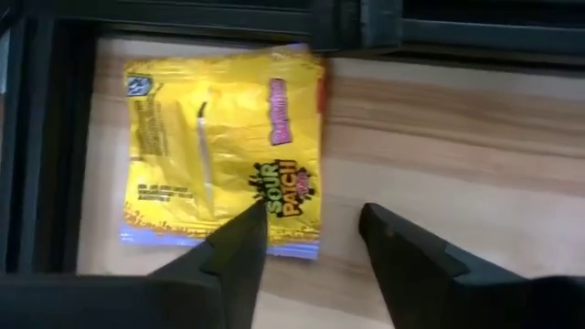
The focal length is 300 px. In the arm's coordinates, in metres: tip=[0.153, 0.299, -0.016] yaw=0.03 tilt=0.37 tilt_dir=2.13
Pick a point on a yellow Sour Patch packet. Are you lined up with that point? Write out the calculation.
Yellow Sour Patch packet: pixel (224, 150)
Spot straight below the gripper: (321, 218)
Offset right in the image ≈ -0.029 m
Offset up in the image ≈ 0.025 m
Image right, in the arm's axes = (cos(yaw), sin(yaw)) = (cos(0.03), sin(0.03)) = (1.000, 0.030)
Image up, in the arm's axes = (-sin(yaw), cos(yaw)) = (-0.030, 1.000)
Move = offset right × image right + offset up × image up = -0.029 × (1.000, 0.030) + 0.025 × (-0.030, 1.000) = (-0.030, 0.024) m
Goal = tip + move = (0.153, 0.299) + (-0.030, 0.024) = (0.123, 0.323) m
Length of the move = √((-0.030)² + 0.024²) = 0.038 m
Lined up (within 0.02 m)? 0.038 ≥ 0.02, so no
